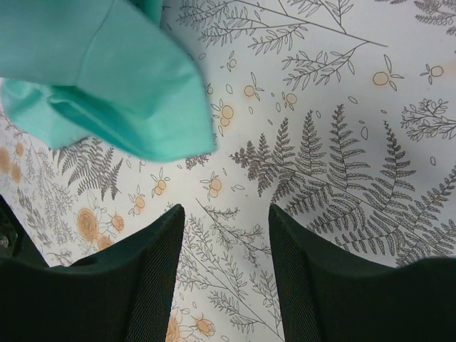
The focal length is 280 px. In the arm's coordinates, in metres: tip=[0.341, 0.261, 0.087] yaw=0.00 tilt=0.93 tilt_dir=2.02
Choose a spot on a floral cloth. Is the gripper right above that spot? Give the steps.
Floral cloth: at (331, 92)
Spot straight below the gripper: (273, 194)
Gap right in the picture ≈ 0.040 m
Gap up in the picture ≈ 0.070 m
Picture right, in the arm's axes = (cos(yaw), sin(yaw)) = (cos(0.00), sin(0.00)) = (1.000, 0.000)
Picture up, in the arm's axes = (-sin(yaw), cos(yaw)) = (0.000, 1.000)
Move = gap right × picture right + gap up × picture up = 0.040 × (1.000, 0.000) + 0.070 × (0.000, 1.000) = (0.040, 0.070) m
Target = tip + move = (0.341, 0.261) + (0.040, 0.070) = (0.381, 0.331) m
Length of the move = √(0.040² + 0.070²) = 0.081 m
Lined up (within 0.02 m)? 0.081 ≥ 0.02, so no
